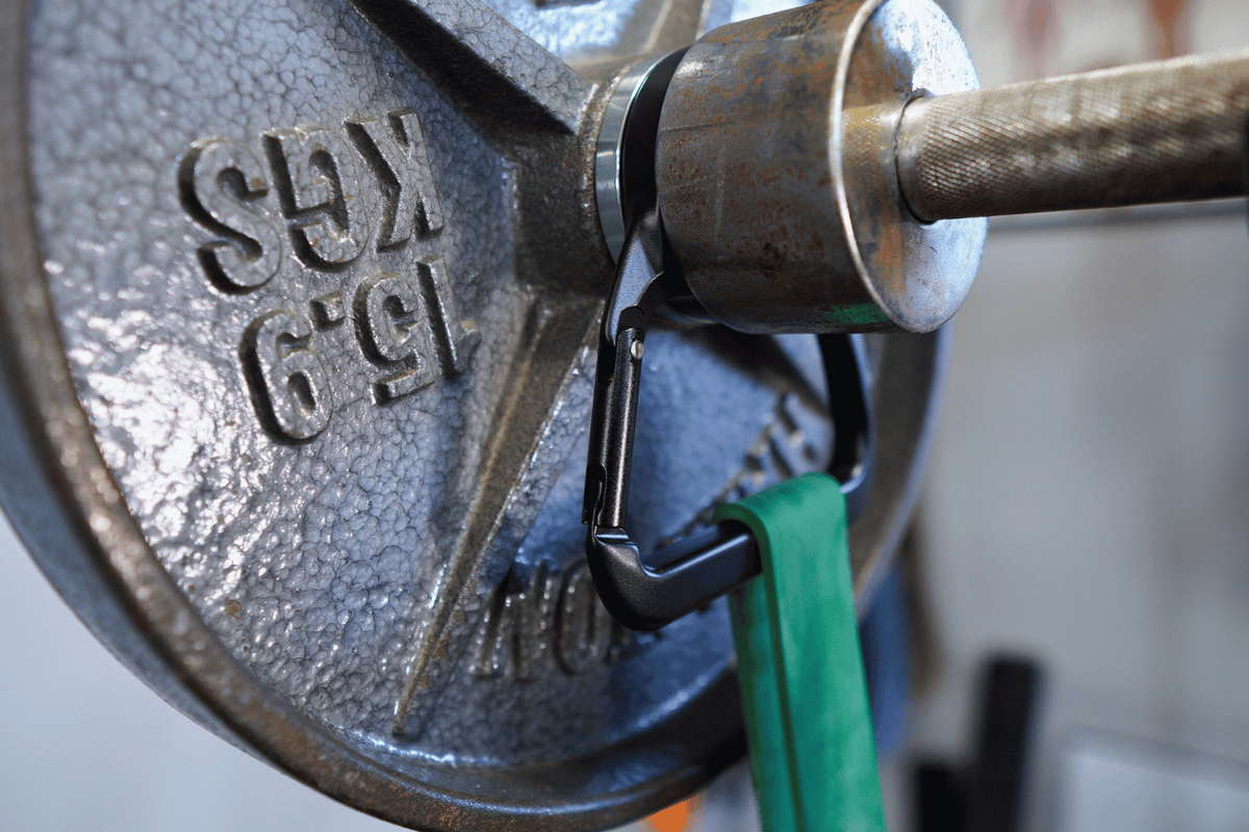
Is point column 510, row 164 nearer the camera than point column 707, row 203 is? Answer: No.
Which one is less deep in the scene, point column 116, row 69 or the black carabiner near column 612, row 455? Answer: Point column 116, row 69.
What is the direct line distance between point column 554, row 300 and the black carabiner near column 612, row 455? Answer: 7.0 cm.
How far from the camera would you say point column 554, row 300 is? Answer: 33.1 cm.
